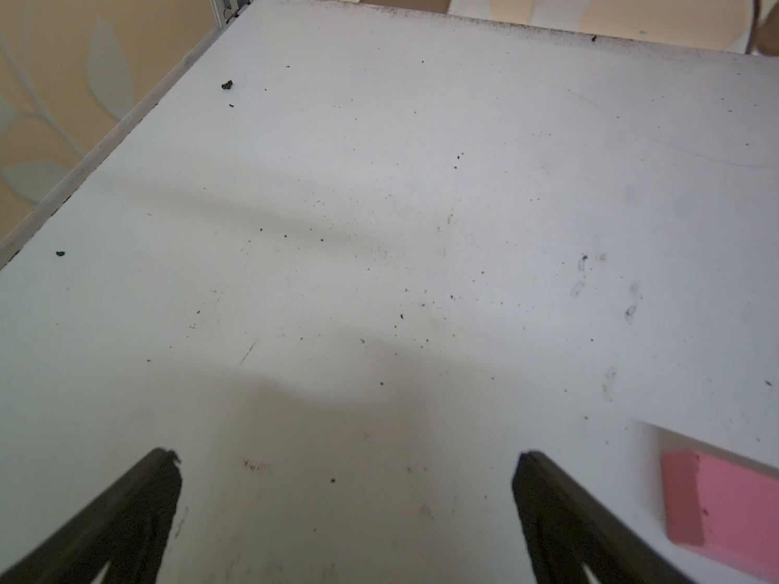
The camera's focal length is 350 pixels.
You point straight at the pink block near (759,516) after moving 13.6 cm right and 3.3 cm down.
The approach-axis offset between the TCP and the pink block near (759,516) is 0.6 cm.
